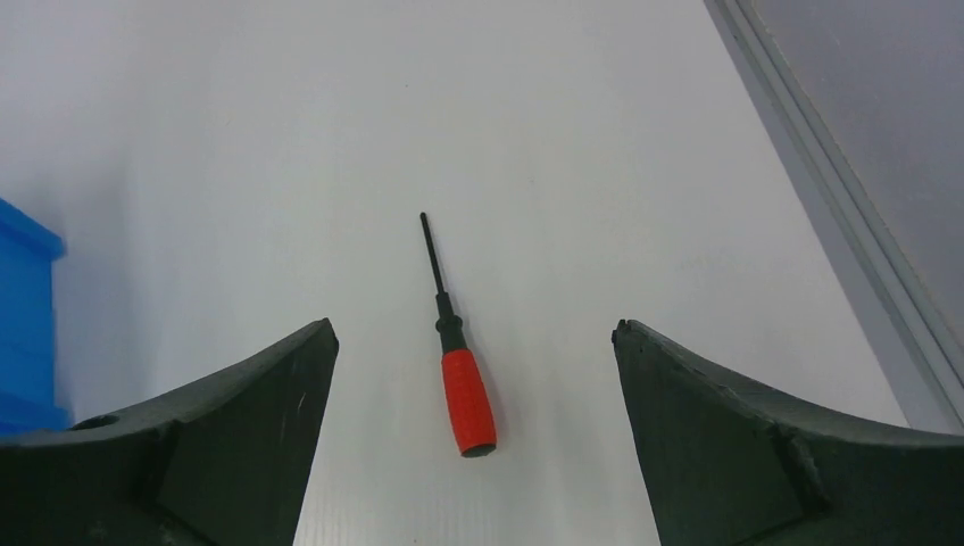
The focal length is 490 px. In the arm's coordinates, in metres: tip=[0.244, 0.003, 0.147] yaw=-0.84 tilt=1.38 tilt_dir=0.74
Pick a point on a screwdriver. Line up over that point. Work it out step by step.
Screwdriver: at (466, 398)
Where the gripper would land: (494, 420)
Error right in the picture ≈ -0.014 m
Error up in the picture ≈ 0.011 m
Picture right, in the arm's axes = (cos(yaw), sin(yaw)) = (cos(-0.84), sin(-0.84)) = (0.667, -0.745)
Picture up, in the arm's axes = (-sin(yaw), cos(yaw)) = (0.745, 0.667)
Move = error right * picture right + error up * picture up = -0.014 * (0.667, -0.745) + 0.011 * (0.745, 0.667) = (-0.001, 0.018) m
Goal = tip + move = (0.244, 0.003) + (-0.001, 0.018) = (0.243, 0.021) m
Length of the move = sqrt((-0.001)^2 + 0.018^2) = 0.018 m
Lined up before the move (within 0.02 m)? 0.018 < 0.02, so yes
